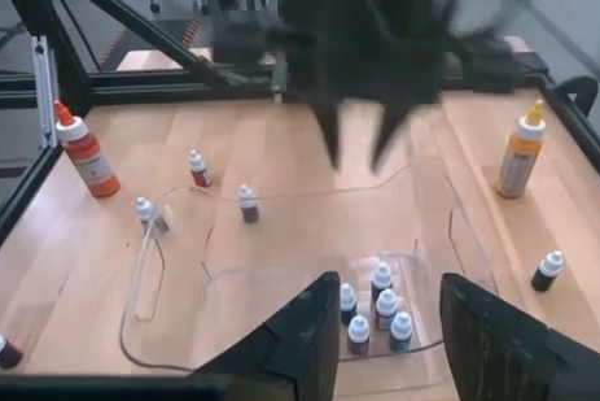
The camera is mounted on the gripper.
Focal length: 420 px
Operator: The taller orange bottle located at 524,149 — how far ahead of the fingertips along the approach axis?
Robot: 36.7 cm
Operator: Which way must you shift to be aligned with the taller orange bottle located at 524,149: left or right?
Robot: right
